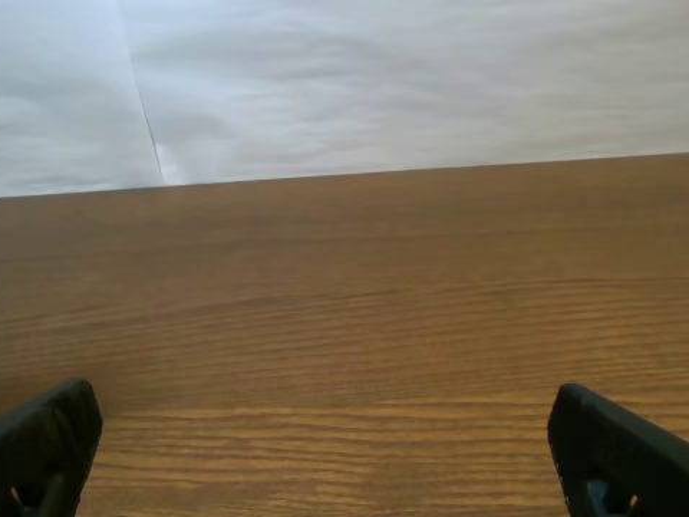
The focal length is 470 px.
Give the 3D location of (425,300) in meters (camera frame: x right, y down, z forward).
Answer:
(0.068, 0.036, 0.403)

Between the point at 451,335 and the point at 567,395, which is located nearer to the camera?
the point at 567,395

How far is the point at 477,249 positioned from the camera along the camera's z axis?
1.534 feet

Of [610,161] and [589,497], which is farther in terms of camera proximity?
[610,161]

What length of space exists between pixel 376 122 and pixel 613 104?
29.4 cm

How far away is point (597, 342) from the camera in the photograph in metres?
0.354

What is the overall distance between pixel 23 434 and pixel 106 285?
41.0 centimetres

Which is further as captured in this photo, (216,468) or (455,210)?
(455,210)

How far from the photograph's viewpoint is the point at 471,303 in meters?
0.396

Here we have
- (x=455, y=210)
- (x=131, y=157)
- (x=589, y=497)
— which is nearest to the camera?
(x=589, y=497)

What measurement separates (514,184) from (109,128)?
0.518 metres

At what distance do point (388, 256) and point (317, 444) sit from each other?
22.1 cm

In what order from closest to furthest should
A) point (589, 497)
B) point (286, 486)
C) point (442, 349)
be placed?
1. point (589, 497)
2. point (286, 486)
3. point (442, 349)

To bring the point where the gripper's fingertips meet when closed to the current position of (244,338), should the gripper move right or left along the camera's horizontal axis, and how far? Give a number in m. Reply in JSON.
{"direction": "left", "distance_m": 0.075}

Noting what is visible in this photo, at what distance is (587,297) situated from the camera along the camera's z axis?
0.398 metres

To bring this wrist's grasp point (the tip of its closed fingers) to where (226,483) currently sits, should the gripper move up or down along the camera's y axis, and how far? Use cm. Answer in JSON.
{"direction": "down", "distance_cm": 9.8}

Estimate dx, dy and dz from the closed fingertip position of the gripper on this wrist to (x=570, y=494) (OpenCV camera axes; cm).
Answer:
(4.9, 1.4, -0.6)

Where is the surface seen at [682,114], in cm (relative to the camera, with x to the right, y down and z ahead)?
(42.5, -18.2, 61.3)

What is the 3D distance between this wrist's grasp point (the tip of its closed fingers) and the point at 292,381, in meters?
0.240

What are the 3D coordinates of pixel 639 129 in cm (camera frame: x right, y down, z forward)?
(37.8, -16.5, 62.1)

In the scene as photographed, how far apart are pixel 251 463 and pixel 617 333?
281mm

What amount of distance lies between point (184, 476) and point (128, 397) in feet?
0.280

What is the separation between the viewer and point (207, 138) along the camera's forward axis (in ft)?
1.988

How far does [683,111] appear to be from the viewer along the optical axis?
0.611m

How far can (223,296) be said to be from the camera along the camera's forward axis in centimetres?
42.2

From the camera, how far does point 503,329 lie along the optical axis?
0.369 meters

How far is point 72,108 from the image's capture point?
577 millimetres
